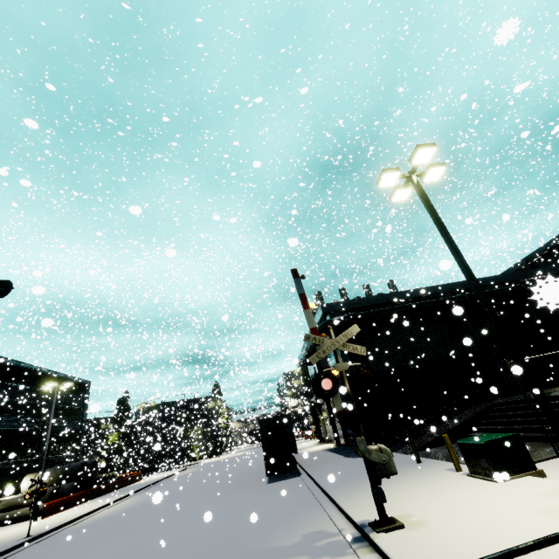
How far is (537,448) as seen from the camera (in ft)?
36.5

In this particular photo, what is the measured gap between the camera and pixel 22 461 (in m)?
30.8

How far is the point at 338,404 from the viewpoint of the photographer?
8.06 metres

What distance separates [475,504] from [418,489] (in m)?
2.43

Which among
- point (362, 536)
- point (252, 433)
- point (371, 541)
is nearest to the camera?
point (371, 541)

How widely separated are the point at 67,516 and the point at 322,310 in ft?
77.6

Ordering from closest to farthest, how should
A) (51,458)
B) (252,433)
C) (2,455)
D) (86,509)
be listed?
(86,509), (2,455), (51,458), (252,433)

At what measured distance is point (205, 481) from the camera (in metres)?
24.8

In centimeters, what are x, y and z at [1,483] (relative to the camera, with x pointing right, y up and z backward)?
(-2795, -2049, -2808)

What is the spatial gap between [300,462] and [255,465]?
1040cm

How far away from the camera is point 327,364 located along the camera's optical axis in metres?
8.59

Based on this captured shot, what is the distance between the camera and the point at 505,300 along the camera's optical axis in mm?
24203

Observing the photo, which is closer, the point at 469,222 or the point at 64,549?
the point at 469,222

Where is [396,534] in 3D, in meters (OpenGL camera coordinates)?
(2.66, -5.78, -6.34)

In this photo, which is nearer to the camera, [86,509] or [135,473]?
[86,509]

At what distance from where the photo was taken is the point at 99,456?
58.4 m

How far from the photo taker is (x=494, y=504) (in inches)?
267

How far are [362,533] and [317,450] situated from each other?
23.1 meters

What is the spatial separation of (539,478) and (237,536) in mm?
9318

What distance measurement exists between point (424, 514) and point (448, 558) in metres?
2.45

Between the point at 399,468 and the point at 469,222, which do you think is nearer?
the point at 469,222

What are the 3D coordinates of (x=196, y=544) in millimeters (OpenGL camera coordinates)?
(-2775, -8914, -9398)

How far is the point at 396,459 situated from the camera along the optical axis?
14.7 meters
